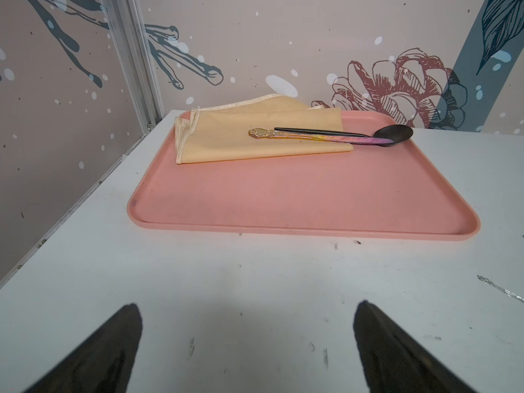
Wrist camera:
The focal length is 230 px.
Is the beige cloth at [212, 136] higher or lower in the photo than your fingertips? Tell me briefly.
The beige cloth at [212, 136] is higher in the photo.

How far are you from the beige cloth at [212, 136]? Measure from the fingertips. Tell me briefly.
approx 29.9 centimetres

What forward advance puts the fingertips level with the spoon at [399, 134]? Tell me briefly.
Approx. 28.5 centimetres.

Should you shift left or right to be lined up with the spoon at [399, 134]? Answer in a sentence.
Pretty sure it's right.

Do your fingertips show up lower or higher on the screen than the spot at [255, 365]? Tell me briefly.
The fingertips are higher in the image.

